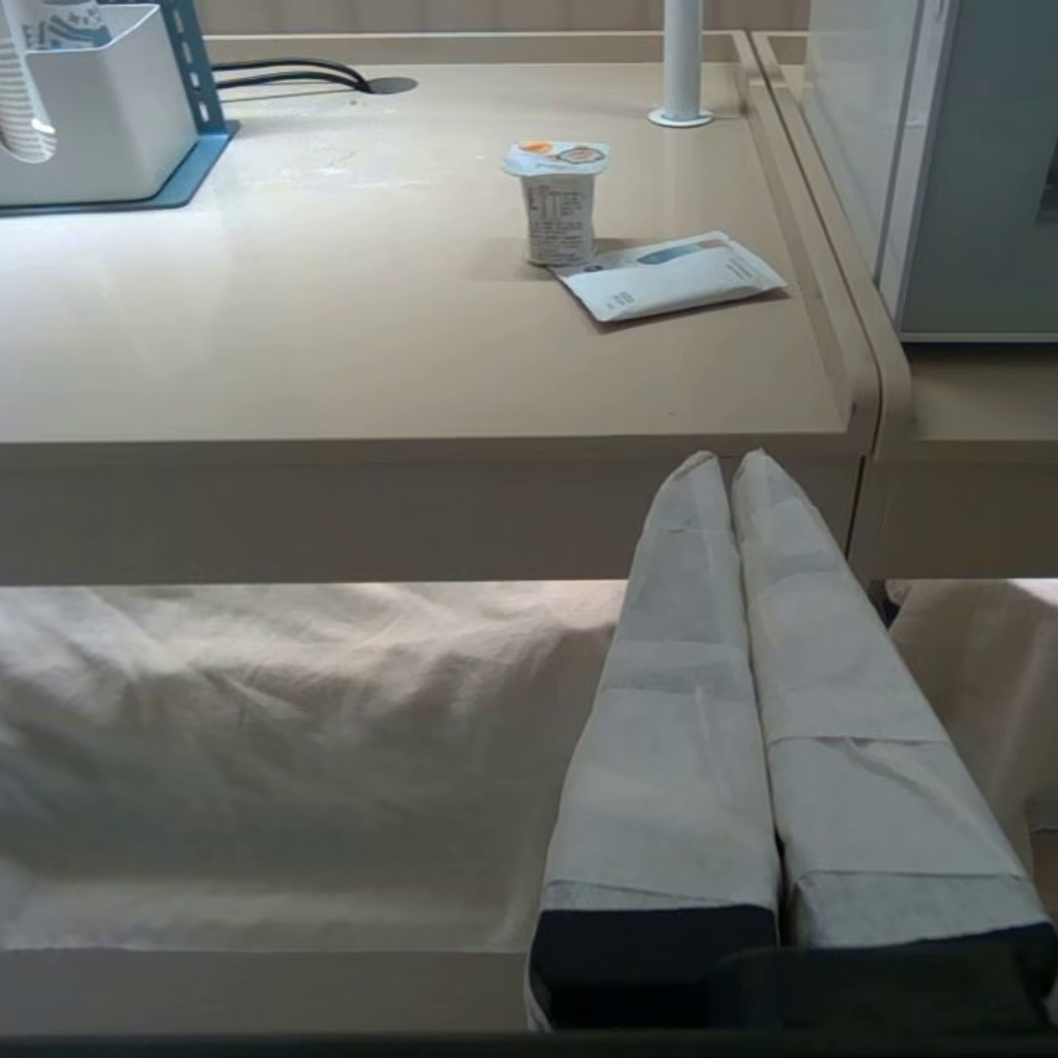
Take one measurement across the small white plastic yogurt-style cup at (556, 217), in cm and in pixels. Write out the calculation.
Real size ~ 7.6 cm
Endpoints: (556, 141), (556, 265)
Size in pixels = 265 - 141 = 124 px
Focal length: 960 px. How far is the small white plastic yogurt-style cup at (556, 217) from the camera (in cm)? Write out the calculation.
Distance = focal length * real size / size in pixels = 960 * 7.6 / 124 = 58.8 cm
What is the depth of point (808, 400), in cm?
48.7
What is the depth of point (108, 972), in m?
0.815
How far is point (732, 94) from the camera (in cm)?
90.0
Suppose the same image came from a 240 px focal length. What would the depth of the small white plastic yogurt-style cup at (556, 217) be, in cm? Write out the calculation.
Distance = focal length * real size / size in pixels = 240 * 7.6 / 124 = 14.7 cm
